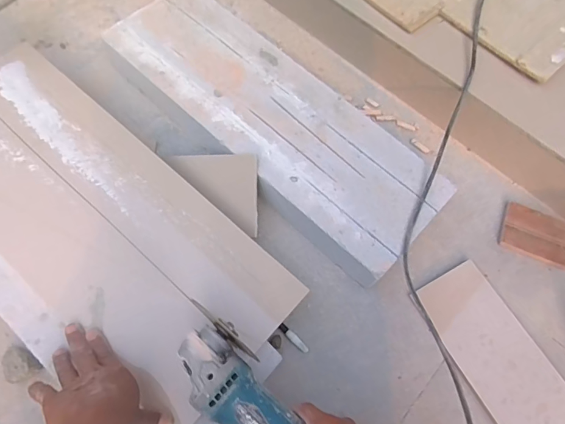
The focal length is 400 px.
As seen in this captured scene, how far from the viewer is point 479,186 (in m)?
0.672

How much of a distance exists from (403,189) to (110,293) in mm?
425

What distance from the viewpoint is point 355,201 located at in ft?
1.888

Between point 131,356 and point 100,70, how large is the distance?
51.9 centimetres

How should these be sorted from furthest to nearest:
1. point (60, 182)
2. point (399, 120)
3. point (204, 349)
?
point (399, 120)
point (60, 182)
point (204, 349)

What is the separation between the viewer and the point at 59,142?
1.902 feet

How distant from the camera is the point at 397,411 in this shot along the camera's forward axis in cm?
53.8

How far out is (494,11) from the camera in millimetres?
702

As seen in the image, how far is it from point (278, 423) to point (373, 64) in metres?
0.607

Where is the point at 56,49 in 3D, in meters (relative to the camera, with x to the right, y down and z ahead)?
(-0.414, -0.297, 0.744)

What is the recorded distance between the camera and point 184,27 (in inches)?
26.99

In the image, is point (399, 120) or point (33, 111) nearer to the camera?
point (33, 111)

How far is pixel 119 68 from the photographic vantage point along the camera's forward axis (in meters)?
0.735

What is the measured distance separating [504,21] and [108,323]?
2.547ft

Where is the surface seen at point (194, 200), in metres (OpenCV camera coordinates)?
(-0.122, -0.016, 0.556)

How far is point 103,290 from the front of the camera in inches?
19.78

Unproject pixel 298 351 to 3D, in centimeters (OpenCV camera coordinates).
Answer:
(2.2, 19.6, 55.7)

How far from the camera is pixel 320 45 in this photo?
2.552 feet

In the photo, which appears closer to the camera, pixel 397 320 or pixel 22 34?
pixel 397 320

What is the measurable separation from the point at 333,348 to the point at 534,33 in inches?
24.01

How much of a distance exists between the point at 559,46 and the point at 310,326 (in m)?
0.601

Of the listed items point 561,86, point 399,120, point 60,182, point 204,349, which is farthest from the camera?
point 399,120

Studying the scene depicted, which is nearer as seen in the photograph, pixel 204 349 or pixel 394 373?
pixel 204 349
